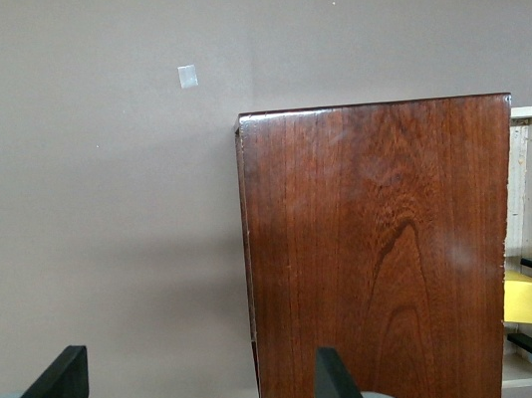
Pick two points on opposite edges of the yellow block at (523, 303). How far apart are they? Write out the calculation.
Physical size ~ 5.2 cm
Opposite edges: (523, 275), (523, 321)
Apparent size = 321 - 275 = 46 px
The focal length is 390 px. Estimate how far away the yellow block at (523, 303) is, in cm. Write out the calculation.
Depth = focal length * physical size / apparent size = 390 * 5.2 / 46 = 44.1 cm
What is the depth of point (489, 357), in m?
0.40
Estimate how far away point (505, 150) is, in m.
0.37
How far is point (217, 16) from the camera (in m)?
0.54
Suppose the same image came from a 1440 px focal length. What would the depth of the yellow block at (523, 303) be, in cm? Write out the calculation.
Depth = focal length * physical size / apparent size = 1440 * 5.2 / 46 = 162.8 cm
